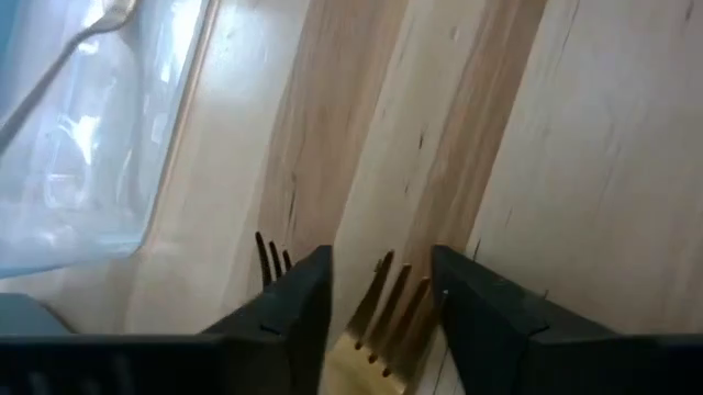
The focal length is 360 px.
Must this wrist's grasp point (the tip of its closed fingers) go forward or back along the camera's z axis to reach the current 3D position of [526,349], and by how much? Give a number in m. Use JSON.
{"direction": "back", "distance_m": 0.050}

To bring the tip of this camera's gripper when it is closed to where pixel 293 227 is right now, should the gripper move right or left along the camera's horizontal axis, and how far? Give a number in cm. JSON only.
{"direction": "left", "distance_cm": 3.3}

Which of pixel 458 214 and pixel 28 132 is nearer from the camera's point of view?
pixel 458 214

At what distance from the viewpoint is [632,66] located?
8.8 centimetres

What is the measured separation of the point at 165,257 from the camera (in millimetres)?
173

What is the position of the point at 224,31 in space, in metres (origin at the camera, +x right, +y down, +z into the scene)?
(-0.059, -0.078, 0.162)

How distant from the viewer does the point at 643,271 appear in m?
0.08

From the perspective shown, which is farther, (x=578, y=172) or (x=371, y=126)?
(x=371, y=126)

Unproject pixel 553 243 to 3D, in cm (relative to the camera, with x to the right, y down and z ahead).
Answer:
(5.3, 1.1, 9.4)

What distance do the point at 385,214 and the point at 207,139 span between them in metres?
0.10

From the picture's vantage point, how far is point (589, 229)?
0.295 feet

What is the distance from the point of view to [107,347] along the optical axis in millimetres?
34

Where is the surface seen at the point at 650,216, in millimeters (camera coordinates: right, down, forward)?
(71, 4, 84)

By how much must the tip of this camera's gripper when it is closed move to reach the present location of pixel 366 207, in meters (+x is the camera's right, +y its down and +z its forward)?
(-0.006, -0.016, 0.012)

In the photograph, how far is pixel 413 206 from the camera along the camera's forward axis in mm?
113

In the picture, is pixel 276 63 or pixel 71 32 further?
pixel 71 32

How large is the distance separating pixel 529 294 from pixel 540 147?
0.144 feet

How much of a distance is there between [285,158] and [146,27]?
125 mm

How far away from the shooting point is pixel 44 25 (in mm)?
256

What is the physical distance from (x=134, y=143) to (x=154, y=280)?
0.07m

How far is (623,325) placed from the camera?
86 millimetres

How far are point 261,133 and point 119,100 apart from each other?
0.11 m

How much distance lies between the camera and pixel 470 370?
80mm

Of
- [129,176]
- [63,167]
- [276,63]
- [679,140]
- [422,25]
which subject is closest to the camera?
[679,140]

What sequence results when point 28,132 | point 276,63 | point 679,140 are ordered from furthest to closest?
point 28,132 → point 276,63 → point 679,140

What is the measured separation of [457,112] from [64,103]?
0.26 meters

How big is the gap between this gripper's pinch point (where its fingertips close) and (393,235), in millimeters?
10
